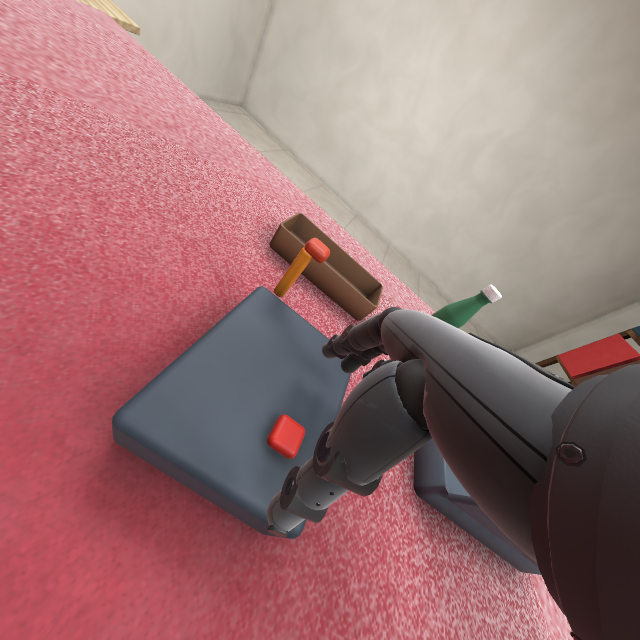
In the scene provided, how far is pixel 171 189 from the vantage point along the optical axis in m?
0.35

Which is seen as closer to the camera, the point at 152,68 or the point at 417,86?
the point at 152,68

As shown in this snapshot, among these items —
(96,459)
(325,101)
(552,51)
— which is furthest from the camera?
(325,101)

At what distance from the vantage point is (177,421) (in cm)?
15.5

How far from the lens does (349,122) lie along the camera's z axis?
2656 millimetres

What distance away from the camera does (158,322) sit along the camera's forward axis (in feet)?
0.79

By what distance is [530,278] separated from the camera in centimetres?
294.6

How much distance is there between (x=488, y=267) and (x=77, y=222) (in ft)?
12.29

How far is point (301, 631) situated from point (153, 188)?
1.662 ft

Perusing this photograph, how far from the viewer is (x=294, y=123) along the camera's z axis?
2.83 metres

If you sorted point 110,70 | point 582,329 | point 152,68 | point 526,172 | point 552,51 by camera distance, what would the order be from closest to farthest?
point 110,70 → point 152,68 → point 552,51 → point 526,172 → point 582,329

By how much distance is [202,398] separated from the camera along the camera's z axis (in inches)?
6.73

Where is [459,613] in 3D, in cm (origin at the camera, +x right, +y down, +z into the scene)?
(15.1, 31.8, 25.3)

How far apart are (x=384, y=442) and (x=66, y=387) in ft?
0.77

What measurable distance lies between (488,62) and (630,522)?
3.44 m

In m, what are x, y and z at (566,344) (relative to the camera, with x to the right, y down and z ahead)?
(3.207, 0.319, 3.042)

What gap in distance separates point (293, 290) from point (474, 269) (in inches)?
136.99

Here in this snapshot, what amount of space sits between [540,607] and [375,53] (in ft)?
11.80

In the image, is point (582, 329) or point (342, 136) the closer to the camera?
point (342, 136)

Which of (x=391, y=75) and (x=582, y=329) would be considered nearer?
(x=391, y=75)

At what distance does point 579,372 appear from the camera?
6.767 feet

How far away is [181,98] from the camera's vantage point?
53.0 centimetres

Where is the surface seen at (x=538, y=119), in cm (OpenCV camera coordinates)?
(204.5, -187.6, 218.8)
